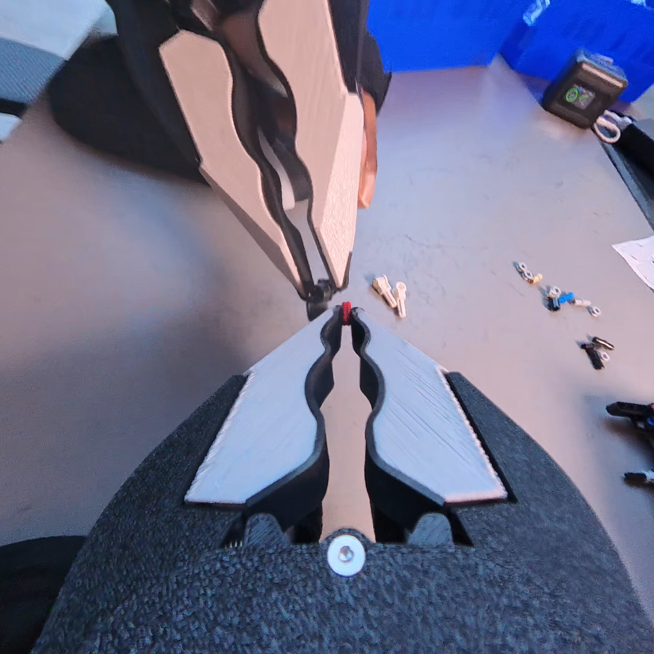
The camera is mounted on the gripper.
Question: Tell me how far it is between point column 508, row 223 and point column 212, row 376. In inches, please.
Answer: 11.2 in.

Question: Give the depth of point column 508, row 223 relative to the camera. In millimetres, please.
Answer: 298 mm.

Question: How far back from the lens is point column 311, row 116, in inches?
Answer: 4.7 in.

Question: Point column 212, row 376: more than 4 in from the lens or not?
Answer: Yes.

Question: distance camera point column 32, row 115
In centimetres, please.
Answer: 23.4 cm.

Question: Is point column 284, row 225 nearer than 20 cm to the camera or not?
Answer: Yes.

